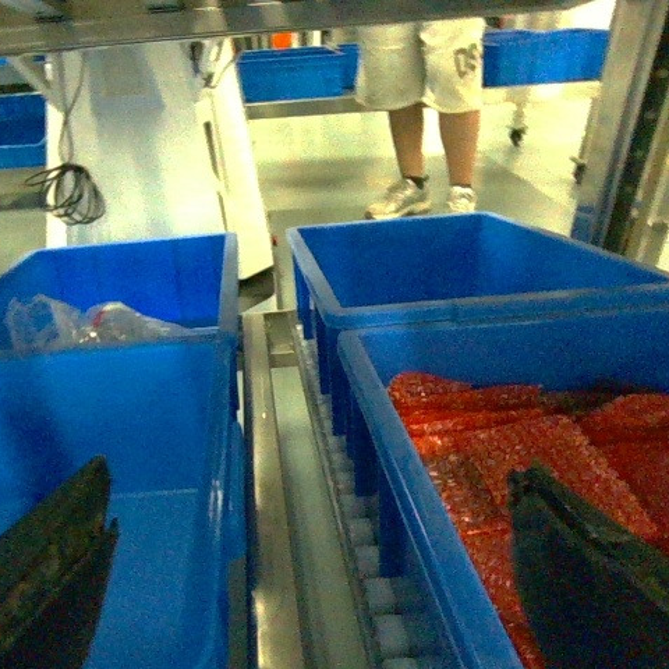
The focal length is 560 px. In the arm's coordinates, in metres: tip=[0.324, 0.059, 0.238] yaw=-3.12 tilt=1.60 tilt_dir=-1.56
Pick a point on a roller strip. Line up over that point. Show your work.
Roller strip: at (379, 591)
Going straight down, the gripper lands: below the image
Gap right in the image: about 0.060 m
Gap up in the image: about 0.224 m
Image right, in the arm's axes = (cos(yaw), sin(yaw)) = (cos(-3.12), sin(-3.12)) = (-1.000, -0.022)
Image up, in the arm's axes = (-sin(yaw), cos(yaw)) = (0.022, -1.000)
Move = gap right * image right + gap up * image up = 0.060 * (-1.000, -0.022) + 0.224 * (0.022, -1.000) = (-0.055, -0.225) m
Target = tip + move = (0.324, 0.059) + (-0.055, -0.225) = (0.269, -0.166) m
Length of the move = sqrt((-0.055)^2 + (-0.225)^2) = 0.232 m
Lined up to begin with (within 0.02 m)? 0.232 >= 0.02, so no
